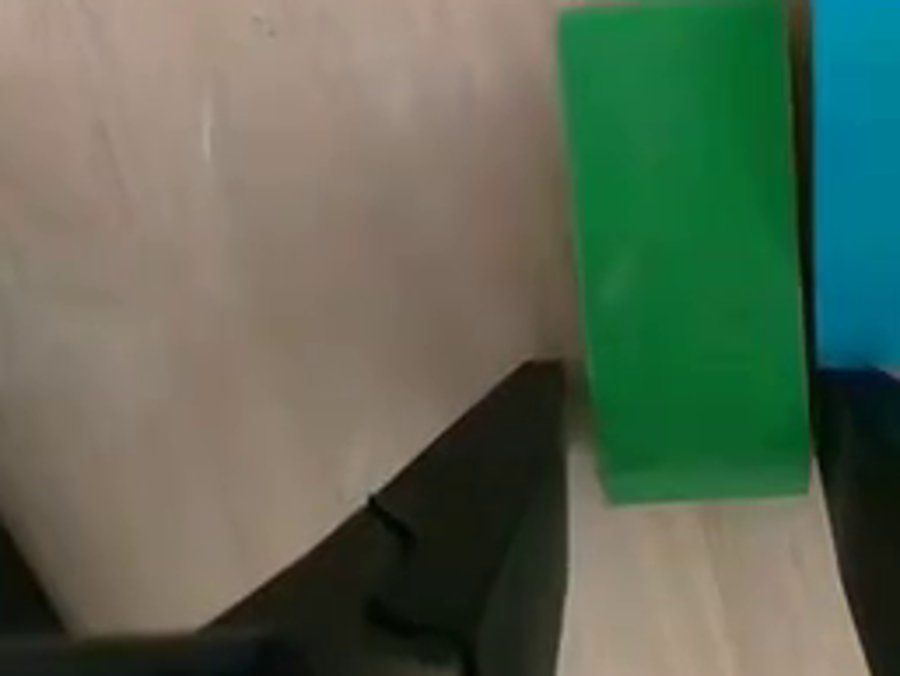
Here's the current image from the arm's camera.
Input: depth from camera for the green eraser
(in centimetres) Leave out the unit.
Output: 9.5
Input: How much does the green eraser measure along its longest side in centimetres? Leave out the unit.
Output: 4.4
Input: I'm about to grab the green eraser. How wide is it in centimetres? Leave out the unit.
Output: 1.9
